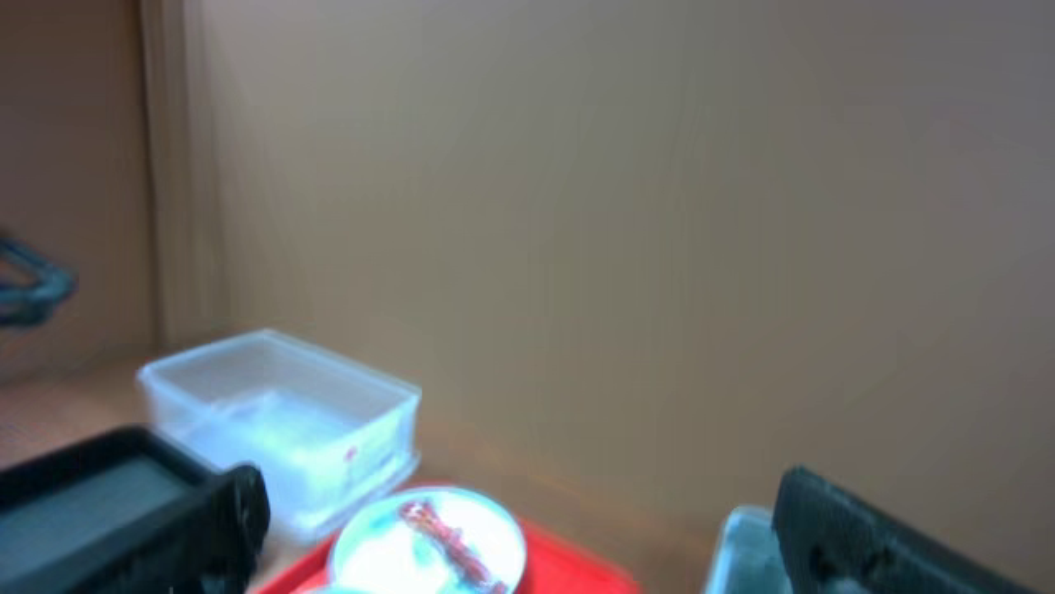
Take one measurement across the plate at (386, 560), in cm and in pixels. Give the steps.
True span ≈ 18.6 cm
Edge pixels: (338, 540), (523, 540)
Span in pixels = 523 − 338 = 185 px
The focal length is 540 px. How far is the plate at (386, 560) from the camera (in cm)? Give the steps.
Distance from the camera = focal length × true span ÷ span in pixels = 540 × 18.6 ÷ 185 = 54.3 cm
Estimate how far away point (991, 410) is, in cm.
46.1
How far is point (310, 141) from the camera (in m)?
0.820
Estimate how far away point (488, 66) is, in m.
0.641
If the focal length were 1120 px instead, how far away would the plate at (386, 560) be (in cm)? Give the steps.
Distance from the camera = focal length × true span ÷ span in pixels = 1120 × 18.6 ÷ 185 = 112.6 cm
